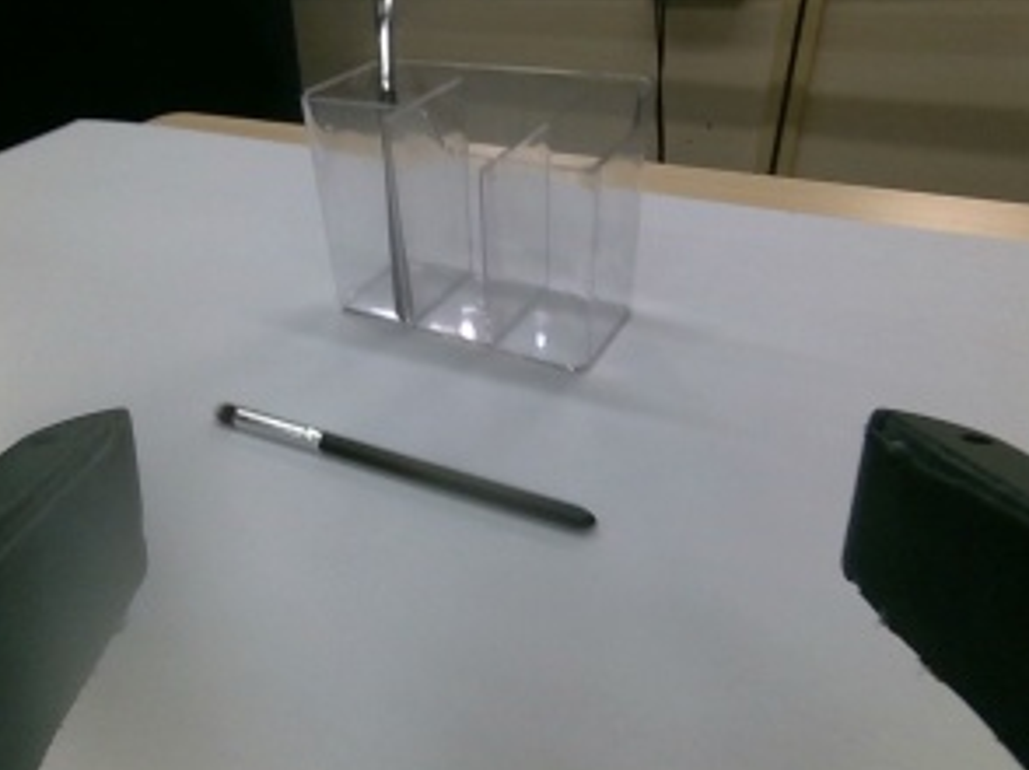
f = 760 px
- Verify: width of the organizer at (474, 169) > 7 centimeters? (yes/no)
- yes
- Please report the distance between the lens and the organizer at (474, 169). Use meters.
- The camera is 0.277 meters from the organizer at (474, 169).
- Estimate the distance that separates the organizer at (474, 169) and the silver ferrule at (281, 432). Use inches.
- That's roughly 4.8 inches.
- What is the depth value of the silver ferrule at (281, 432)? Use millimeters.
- Its depth is about 289 millimeters.
